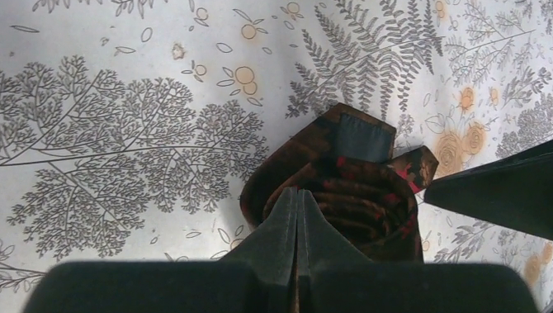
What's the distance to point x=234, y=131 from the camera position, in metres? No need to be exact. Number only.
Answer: 0.20
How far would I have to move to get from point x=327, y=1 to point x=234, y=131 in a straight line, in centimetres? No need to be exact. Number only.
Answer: 10
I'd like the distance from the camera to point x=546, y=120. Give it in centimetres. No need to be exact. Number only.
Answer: 38
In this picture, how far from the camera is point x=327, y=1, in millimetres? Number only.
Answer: 219
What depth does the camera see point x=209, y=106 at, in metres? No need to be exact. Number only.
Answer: 0.19
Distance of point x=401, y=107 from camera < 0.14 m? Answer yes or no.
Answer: No
